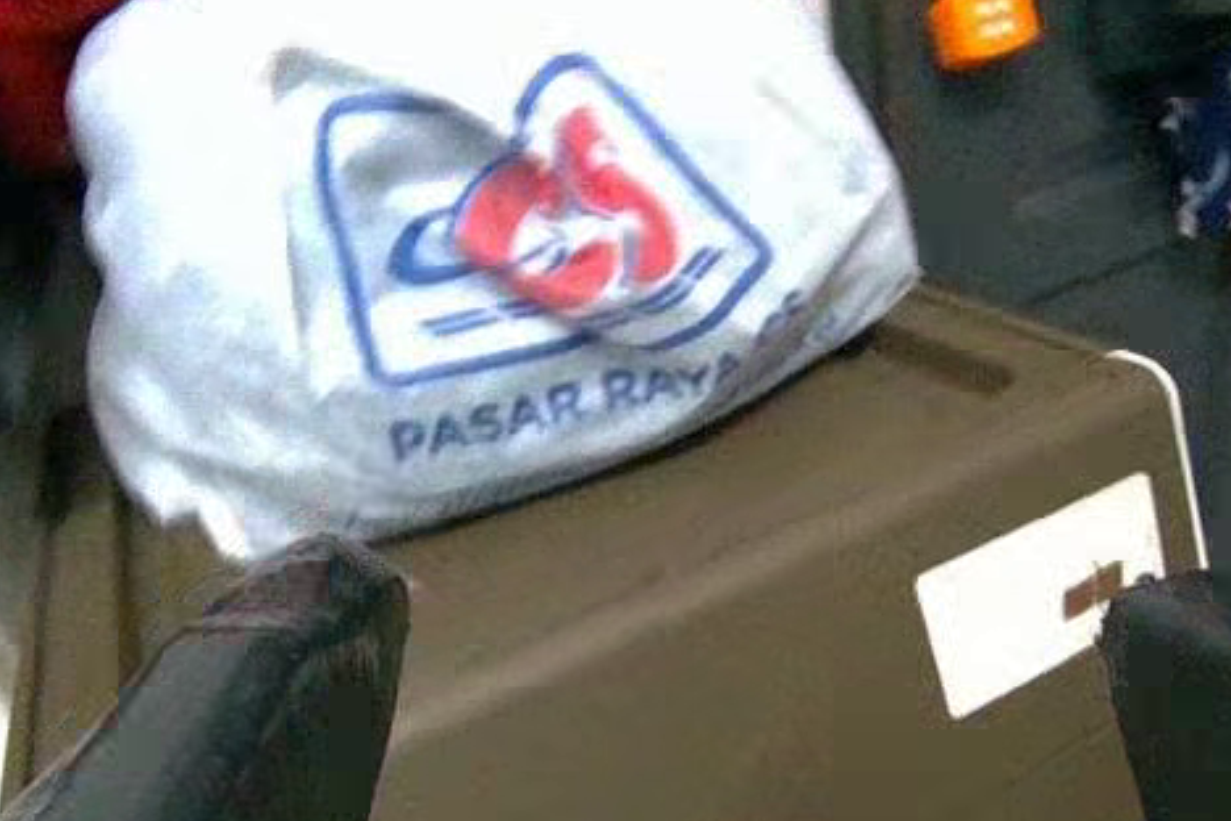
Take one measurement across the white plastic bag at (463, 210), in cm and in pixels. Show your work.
Physical span ≈ 30.9 cm
Opposite edges: (102, 265), (882, 147)
Span in the image = √((882 - 102)² + (265 - 147)²) = 789 px
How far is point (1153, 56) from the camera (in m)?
0.788
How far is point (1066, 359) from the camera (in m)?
0.385
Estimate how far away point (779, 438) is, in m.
0.411
